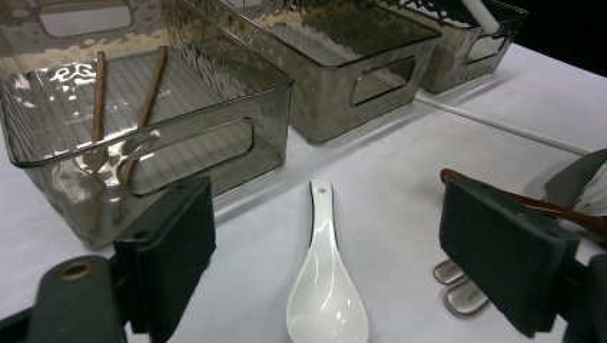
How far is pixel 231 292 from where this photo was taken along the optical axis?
0.588 ft

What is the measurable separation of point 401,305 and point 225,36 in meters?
0.24

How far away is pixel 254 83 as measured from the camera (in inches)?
9.87

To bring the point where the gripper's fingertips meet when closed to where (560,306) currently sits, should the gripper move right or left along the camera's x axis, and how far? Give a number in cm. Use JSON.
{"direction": "right", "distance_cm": 4.4}

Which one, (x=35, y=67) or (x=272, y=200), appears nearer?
(x=272, y=200)

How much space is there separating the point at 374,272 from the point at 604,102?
1.361ft

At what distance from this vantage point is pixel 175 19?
33.6cm

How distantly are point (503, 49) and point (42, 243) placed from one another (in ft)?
1.65

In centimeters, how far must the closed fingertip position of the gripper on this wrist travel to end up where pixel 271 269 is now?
9.9

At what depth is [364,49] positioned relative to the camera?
384 millimetres

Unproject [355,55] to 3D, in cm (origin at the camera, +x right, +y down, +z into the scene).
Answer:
(6.7, -15.1, 39.9)

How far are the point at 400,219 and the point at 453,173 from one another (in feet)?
0.17

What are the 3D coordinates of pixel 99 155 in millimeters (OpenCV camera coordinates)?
(-100, -8, 152)

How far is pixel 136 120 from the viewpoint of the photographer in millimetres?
280

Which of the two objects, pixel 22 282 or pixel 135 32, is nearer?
pixel 22 282

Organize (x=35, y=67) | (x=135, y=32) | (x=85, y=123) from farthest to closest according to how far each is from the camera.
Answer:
1. (x=135, y=32)
2. (x=35, y=67)
3. (x=85, y=123)

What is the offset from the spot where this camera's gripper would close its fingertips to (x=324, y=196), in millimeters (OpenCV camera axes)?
(5, 10, 109)

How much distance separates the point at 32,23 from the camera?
0.989ft

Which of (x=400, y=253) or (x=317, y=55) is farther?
(x=317, y=55)

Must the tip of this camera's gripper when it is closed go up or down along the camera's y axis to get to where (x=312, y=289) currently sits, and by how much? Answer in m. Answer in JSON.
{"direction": "down", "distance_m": 0.057}

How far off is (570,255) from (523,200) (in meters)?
0.20

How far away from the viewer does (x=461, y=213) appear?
3.44 inches

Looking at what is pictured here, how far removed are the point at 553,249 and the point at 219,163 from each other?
0.18 m

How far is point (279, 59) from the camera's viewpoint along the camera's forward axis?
0.855 feet

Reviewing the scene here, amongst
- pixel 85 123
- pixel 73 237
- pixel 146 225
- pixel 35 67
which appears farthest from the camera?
pixel 35 67

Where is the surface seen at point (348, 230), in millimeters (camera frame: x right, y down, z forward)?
(32, 41, 217)

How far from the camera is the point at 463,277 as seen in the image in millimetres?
198
